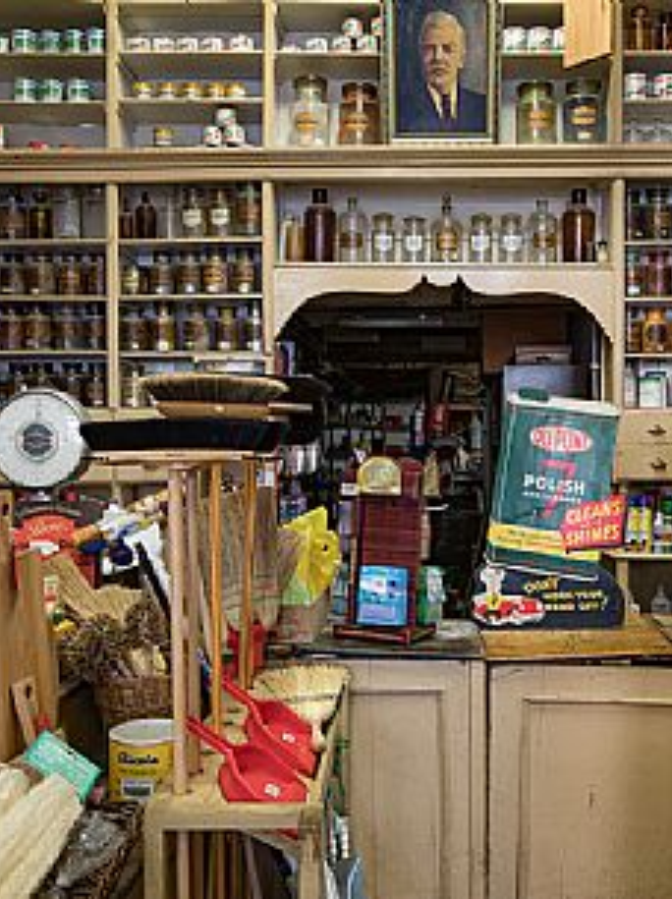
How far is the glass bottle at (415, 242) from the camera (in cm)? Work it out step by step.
Edges: (414, 215), (414, 263)
Actual size ≈ 23.7 cm
Apparent size = 263 - 215 = 48 px
Focal length ≈ 980 px
Distance from the camera = focal length × actual size / apparent size = 980 × 23.7 / 48 = 483.9 cm
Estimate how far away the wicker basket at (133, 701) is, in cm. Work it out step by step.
Edges: (96, 704), (171, 691)
Actual size ≈ 14.3 cm
Apparent size = √((171 - 96)² + (704 - 691)²) = 76 px
Distance from the camera = focal length × actual size / apparent size = 980 × 14.3 / 76 = 184.4 cm
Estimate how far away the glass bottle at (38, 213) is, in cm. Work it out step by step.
Edges: (38, 189), (40, 239)
Actual size ≈ 25.1 cm
Apparent size = √((40 - 38)² + (239 - 189)²) = 50 px
Distance from the camera = focal length × actual size / apparent size = 980 × 25.1 / 50 = 492.0 cm
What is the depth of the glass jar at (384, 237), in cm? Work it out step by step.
Edges: (383, 212), (383, 262)
Actual size ≈ 25.0 cm
Apparent size = 262 - 212 = 50 px
Distance from the camera = focal length × actual size / apparent size = 980 × 25.0 / 50 = 490.0 cm
